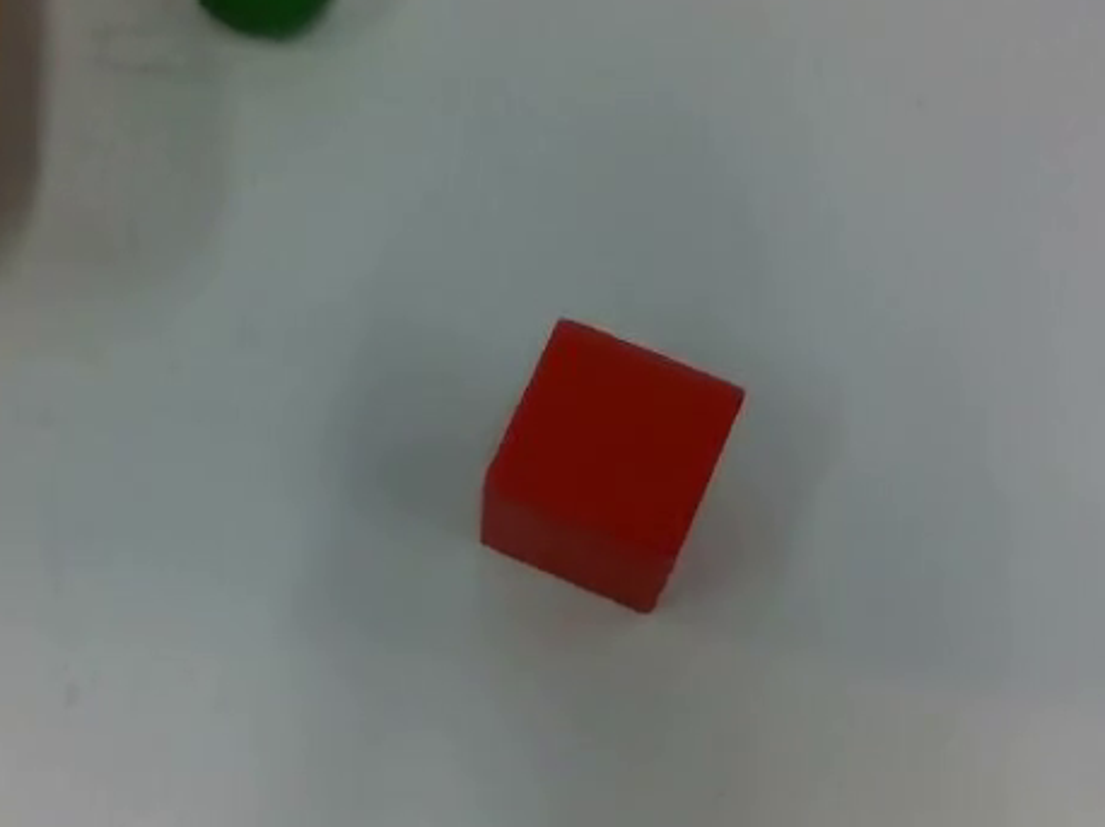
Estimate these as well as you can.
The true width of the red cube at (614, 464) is 1.9 inches.
